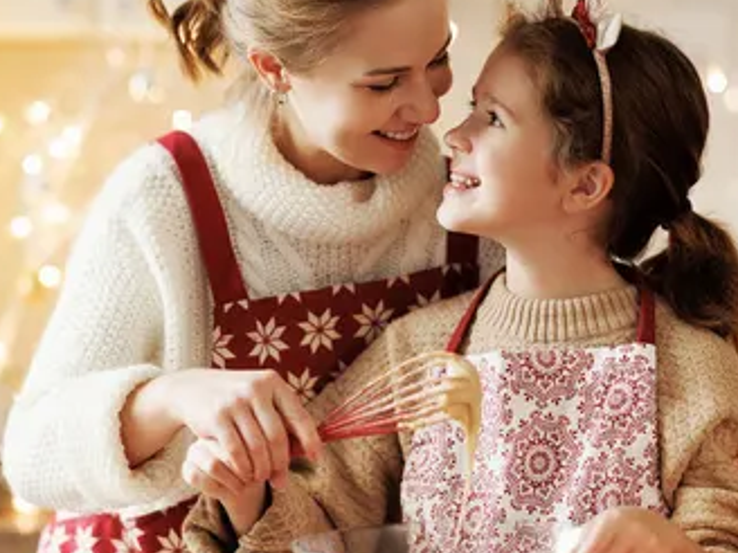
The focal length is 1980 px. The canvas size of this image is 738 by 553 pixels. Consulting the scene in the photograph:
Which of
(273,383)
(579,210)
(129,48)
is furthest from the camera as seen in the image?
(129,48)

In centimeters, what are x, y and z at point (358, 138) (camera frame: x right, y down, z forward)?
(-1, -13, 185)

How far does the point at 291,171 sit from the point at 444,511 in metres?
0.37

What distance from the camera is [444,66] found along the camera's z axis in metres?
1.91

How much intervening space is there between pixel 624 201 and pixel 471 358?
0.22 m

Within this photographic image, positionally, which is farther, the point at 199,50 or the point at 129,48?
the point at 129,48

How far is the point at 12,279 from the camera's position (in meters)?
3.35

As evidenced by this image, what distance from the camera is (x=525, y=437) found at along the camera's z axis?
1829 millimetres

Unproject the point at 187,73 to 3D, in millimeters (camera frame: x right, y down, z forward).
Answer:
(-185, -208, 2025)

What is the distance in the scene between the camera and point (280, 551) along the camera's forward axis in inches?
69.6

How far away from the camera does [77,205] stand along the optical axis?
3.31 m

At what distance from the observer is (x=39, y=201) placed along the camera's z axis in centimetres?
325

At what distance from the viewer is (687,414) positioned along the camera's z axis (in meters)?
1.78

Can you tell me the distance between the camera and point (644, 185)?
191cm

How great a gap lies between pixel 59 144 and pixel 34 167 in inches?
2.3

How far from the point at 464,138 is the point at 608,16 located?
180 millimetres

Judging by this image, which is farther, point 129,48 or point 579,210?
point 129,48

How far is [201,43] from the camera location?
2.01 meters

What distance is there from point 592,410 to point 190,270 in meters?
0.42

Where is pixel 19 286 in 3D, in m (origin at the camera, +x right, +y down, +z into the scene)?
(-0.57, 0.02, 3.23)

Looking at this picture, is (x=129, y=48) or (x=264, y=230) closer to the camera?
(x=264, y=230)

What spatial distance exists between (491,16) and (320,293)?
136cm

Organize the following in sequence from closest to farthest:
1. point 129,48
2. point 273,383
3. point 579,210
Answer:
point 273,383, point 579,210, point 129,48
